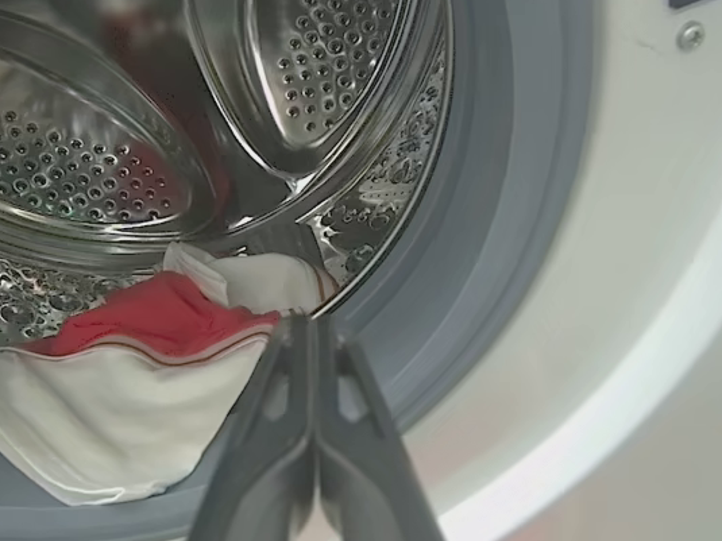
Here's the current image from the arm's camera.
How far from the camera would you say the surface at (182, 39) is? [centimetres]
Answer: 51.4cm
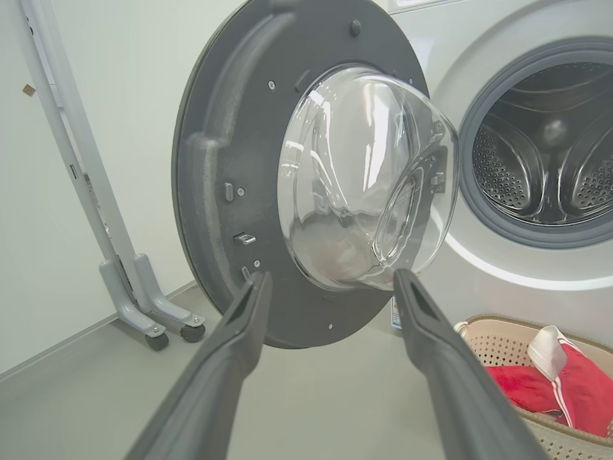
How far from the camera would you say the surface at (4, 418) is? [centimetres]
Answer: 50.1cm
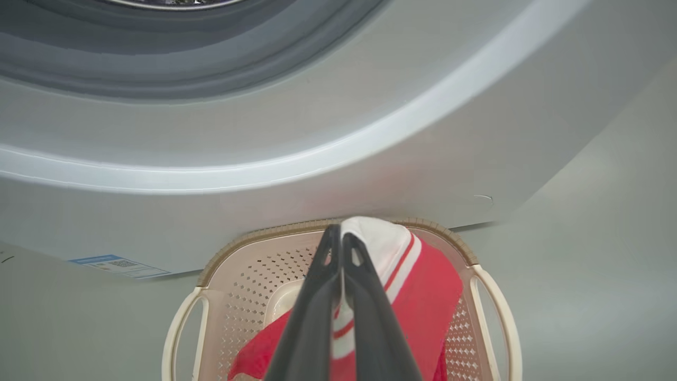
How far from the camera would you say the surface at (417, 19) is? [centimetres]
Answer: 14.0cm
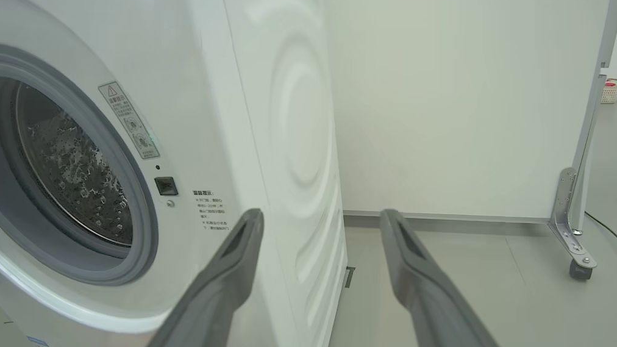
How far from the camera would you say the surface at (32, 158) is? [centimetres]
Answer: 50.2cm
